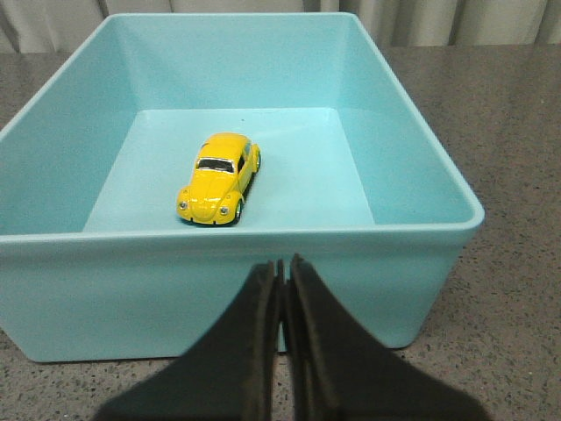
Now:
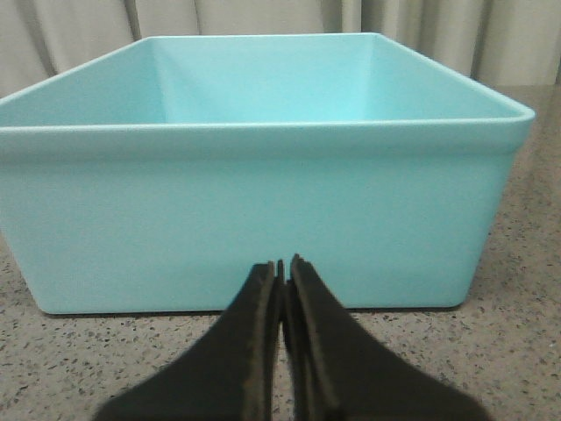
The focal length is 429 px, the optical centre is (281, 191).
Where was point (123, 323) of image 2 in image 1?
[107, 368]
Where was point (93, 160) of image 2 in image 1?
[66, 260]
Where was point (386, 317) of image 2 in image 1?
hidden
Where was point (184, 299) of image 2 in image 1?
[162, 349]
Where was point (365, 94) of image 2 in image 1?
[340, 77]
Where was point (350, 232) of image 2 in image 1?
hidden
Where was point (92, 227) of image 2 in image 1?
[70, 305]
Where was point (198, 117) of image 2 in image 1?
[169, 97]
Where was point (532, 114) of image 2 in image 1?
[481, 215]
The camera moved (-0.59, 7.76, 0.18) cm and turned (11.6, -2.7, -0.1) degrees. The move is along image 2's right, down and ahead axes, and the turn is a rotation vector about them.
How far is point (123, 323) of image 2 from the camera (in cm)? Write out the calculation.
In image 1: (107, 368)
Lens distortion: small
Without the rotation = (107, 368) rotated by (-11.6, 2.7, 0.1) degrees = (112, 475)
Parallax in y = 475 - 323 = 152 px
Pixels from centre = 475 - 191 = 284 px
Depth = (focal length * move down - pixels from centre * move ahead) / parallax = (429 * 7.76 - 284 * 0.18) / 152 = (3329.04 - 51.12) / 152 = 3277.92 / 152 = 21.6 cm
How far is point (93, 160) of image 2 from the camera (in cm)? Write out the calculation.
In image 1: (66, 260)
Lens distortion: small
Without the rotation = (66, 260) rotated by (-11.6, 2.7, 0.1) degrees = (80, 350)
Parallax in y = 350 - 160 = 190 px
Pixels from centre = 350 - 191 = 159 px
Depth = (focal length * move down - pixels from centre * move ahead) / parallax = (429 * 7.76 - 159 * 0.18) / 190 = (3329.04 - 28.62) / 190 = 3300.42 / 190 = 17.4 cm
